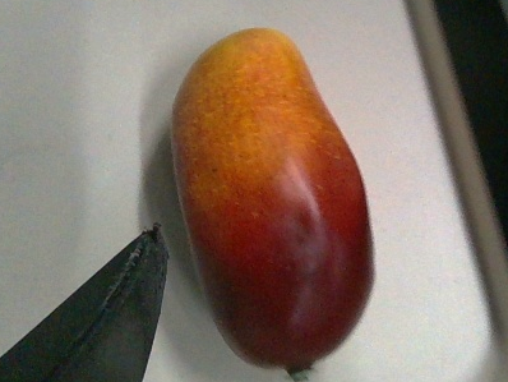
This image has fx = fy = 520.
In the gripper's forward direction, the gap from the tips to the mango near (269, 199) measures 4.7cm.
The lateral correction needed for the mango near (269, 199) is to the left.
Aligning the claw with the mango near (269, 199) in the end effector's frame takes 2.5cm left and 2.4cm down.
